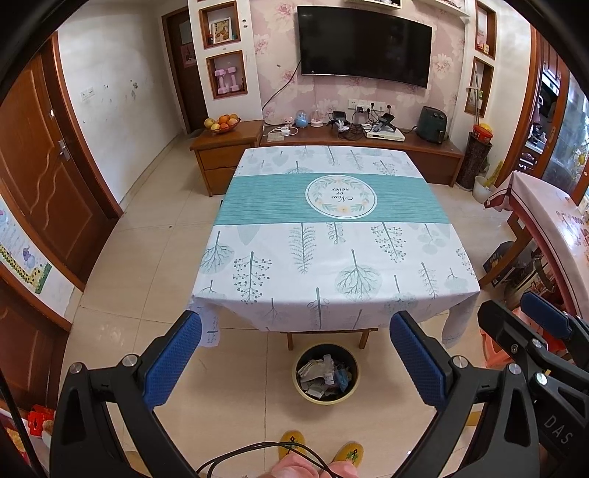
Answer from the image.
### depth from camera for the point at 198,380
Around 0.88 m

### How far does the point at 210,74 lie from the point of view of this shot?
Around 1.28 m

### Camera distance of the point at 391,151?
Around 0.81 m

